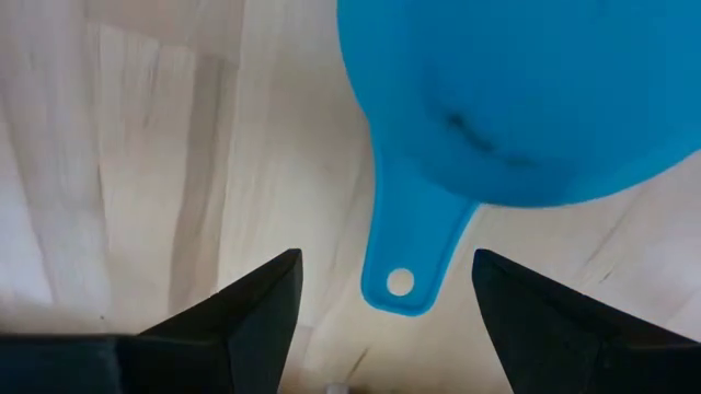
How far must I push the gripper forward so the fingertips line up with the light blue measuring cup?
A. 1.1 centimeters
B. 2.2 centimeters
A.
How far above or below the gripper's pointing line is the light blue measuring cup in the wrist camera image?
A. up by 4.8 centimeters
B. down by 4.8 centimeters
A.
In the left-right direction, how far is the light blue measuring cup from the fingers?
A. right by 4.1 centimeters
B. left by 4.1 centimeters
A.
